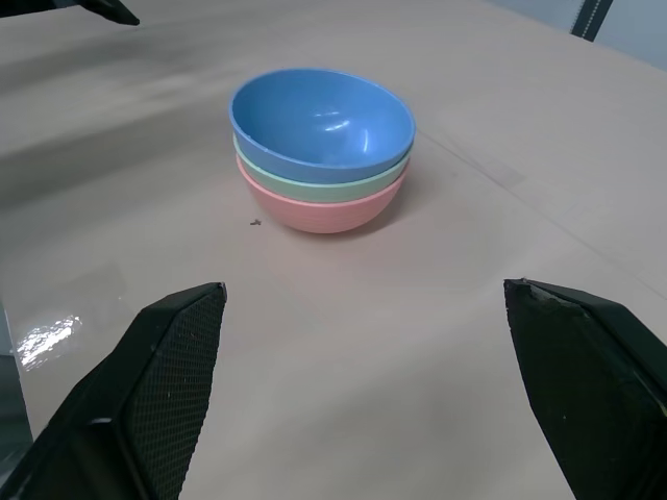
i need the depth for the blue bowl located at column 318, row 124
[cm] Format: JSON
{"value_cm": 34.7}
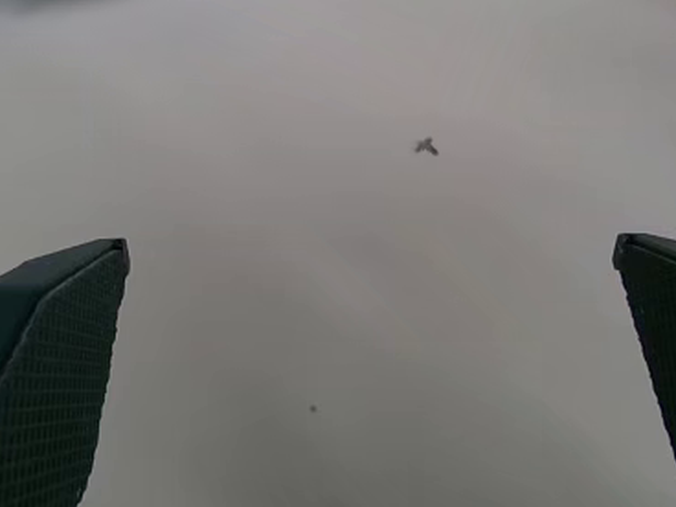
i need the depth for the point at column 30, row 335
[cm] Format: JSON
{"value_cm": 6.9}
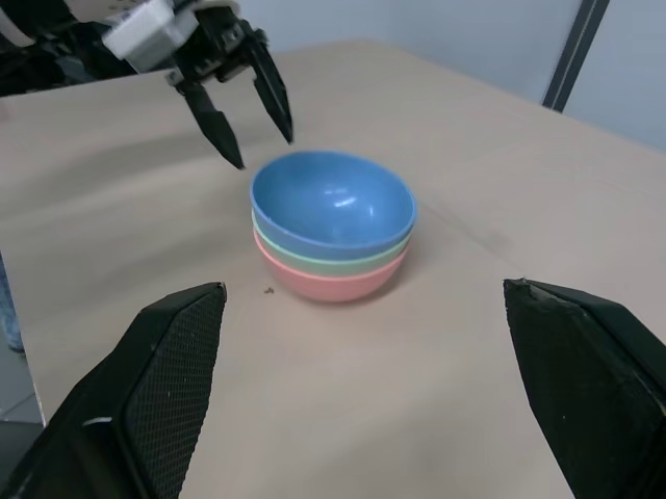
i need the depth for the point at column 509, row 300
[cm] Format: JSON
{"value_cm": 9.6}
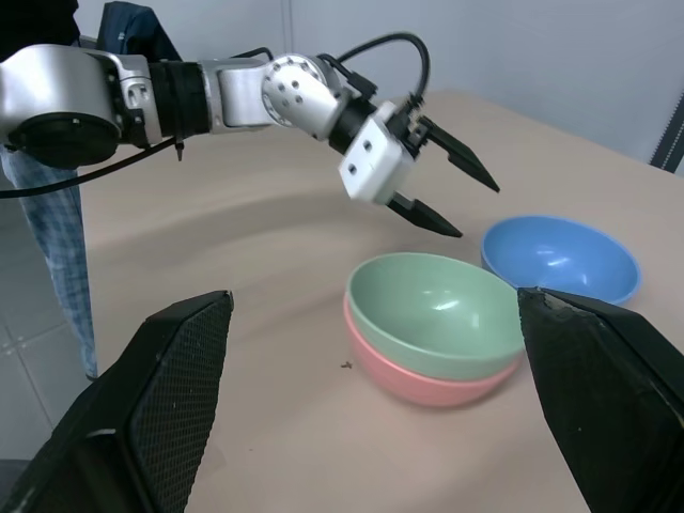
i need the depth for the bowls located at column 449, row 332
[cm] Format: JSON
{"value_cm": 33.9}
